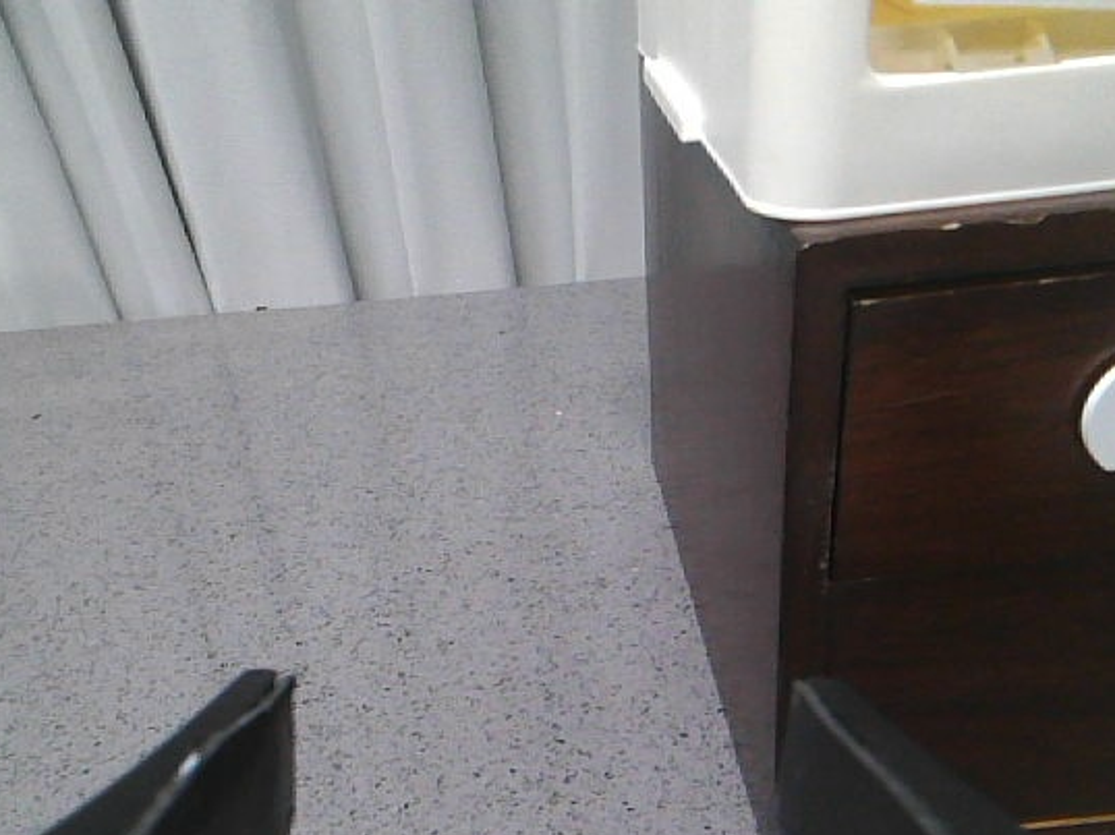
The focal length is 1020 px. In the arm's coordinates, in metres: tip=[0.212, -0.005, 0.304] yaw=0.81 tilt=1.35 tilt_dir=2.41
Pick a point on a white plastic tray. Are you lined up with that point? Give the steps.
White plastic tray: pixel (871, 125)
Where the gripper would land if lowered vertically: below the picture
Error right in the picture: about 0.072 m
Error up in the picture: about 0.133 m
Picture right, in the arm's axes = (cos(yaw), sin(yaw)) = (cos(0.81), sin(0.81)) = (0.689, 0.724)
Picture up, in the arm's axes = (-sin(yaw), cos(yaw)) = (-0.724, 0.689)
Move = error right * picture right + error up * picture up = 0.072 * (0.689, 0.724) + 0.133 * (-0.724, 0.689) = (-0.047, 0.144) m
Goal = tip + move = (0.212, -0.005) + (-0.047, 0.144) = (0.165, 0.139) m
Length of the move = sqrt((-0.047)^2 + 0.144^2) = 0.151 m
Lined up (within 0.02 m)? 0.151 >= 0.02, so no
